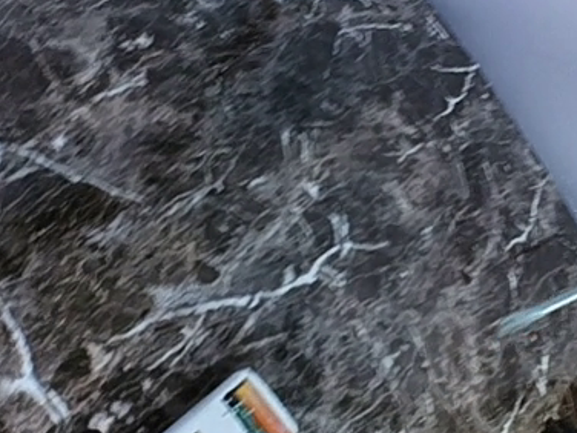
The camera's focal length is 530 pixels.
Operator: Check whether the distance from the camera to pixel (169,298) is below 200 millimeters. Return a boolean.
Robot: false
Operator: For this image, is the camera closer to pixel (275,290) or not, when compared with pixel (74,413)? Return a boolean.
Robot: false
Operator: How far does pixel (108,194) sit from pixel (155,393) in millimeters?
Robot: 117 millimeters
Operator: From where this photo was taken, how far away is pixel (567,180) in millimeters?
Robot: 695 millimeters
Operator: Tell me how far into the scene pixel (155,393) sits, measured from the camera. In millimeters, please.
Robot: 266 millimeters
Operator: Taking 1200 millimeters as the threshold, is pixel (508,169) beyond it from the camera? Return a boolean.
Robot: false
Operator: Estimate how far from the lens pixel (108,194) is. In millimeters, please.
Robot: 297 millimeters
